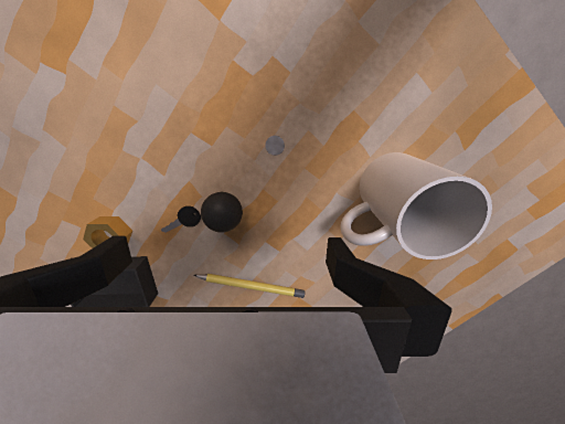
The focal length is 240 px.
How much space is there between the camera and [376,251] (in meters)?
0.29

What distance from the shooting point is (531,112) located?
0.23 meters

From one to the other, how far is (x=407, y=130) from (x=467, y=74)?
0.217 feet

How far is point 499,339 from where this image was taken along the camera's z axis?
58.23 inches

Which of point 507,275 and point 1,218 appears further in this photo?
point 507,275

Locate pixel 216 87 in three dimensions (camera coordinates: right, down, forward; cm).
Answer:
(-6.1, -11.6, 22.2)

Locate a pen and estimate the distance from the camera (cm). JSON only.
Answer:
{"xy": [252, 285], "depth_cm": 30.5}

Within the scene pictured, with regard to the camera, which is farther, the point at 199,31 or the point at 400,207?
the point at 199,31

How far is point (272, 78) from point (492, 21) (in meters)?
1.11

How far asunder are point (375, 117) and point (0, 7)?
1.108ft

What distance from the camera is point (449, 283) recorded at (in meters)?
0.32

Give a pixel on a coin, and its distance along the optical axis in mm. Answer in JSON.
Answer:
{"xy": [275, 145], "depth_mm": 241}

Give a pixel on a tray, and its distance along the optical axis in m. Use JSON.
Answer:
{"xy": [126, 288], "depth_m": 0.315}

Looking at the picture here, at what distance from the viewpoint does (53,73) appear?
8.55 inches

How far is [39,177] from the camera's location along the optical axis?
25.7 centimetres

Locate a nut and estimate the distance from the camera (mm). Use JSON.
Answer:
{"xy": [108, 225], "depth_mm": 258}

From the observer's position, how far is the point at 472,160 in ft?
0.82

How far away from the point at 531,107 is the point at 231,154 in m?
0.30

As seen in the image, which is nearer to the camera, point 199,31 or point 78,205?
point 199,31

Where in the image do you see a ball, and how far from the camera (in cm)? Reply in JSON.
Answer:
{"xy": [221, 212], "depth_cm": 22.9}

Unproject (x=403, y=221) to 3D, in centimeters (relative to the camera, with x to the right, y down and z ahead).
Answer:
(12.4, 1.0, 24.3)

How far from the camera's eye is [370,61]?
213 millimetres

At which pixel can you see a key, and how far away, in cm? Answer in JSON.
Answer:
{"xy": [184, 219], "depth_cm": 27.4}
